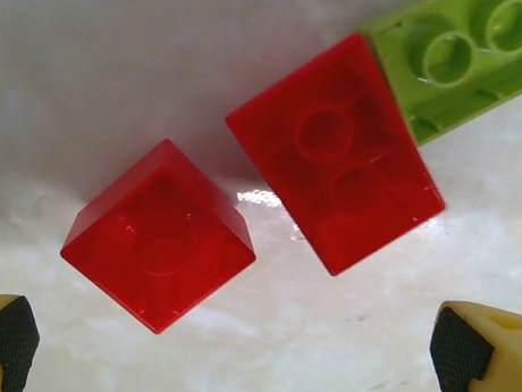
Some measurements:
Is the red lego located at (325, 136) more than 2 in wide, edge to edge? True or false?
false

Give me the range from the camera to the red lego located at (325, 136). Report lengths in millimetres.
The range from the camera to the red lego located at (325, 136) is 97 mm.

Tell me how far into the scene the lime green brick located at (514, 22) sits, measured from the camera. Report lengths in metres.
The lime green brick located at (514, 22) lies at roughly 0.104 m from the camera.

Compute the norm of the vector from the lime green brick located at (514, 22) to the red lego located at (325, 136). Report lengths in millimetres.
The segment joining the lime green brick located at (514, 22) and the red lego located at (325, 136) has a length of 55 mm.

